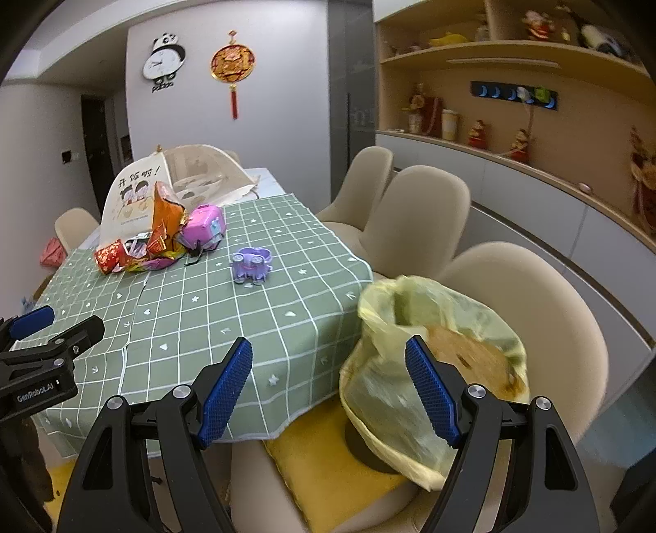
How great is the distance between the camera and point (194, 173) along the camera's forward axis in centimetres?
87.4

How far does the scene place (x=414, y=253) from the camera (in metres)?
0.806

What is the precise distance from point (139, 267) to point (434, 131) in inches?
59.40

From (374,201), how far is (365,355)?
957 mm

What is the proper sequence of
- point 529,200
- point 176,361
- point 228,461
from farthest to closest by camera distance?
point 529,200 > point 228,461 > point 176,361

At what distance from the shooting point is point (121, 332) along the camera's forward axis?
0.314 meters

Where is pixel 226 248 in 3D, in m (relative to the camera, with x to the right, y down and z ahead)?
(-0.230, -0.062, 0.532)

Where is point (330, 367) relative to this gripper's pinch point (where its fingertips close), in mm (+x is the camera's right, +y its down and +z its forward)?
(1, 103, 242)

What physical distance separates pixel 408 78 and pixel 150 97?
201.3 cm

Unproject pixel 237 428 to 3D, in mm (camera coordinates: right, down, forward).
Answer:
(-116, 193, 264)

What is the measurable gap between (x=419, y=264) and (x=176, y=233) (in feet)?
2.287

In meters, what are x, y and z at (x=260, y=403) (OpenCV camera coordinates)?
(-0.084, 0.157, 0.277)

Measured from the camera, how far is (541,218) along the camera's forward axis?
55.6cm

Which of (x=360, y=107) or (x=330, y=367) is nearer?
(x=330, y=367)

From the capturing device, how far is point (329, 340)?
357 mm

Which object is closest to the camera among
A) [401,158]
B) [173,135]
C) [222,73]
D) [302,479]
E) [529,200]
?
[302,479]

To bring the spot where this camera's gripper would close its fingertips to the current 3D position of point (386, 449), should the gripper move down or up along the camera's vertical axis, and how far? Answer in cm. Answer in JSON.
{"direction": "down", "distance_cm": 12.6}

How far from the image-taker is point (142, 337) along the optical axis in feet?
1.017

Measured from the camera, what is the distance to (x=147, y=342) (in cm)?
30.5

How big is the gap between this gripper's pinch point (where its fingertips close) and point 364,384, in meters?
0.129

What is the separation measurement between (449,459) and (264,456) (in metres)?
0.438

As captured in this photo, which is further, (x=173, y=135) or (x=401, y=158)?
(x=173, y=135)

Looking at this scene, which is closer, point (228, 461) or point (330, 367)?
point (330, 367)

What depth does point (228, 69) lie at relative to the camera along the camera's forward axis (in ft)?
4.703

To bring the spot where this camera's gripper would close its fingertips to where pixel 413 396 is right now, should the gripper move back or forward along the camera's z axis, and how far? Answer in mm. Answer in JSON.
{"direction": "forward", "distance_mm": 63}

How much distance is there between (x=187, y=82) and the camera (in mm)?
1375

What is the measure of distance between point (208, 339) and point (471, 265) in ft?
1.390
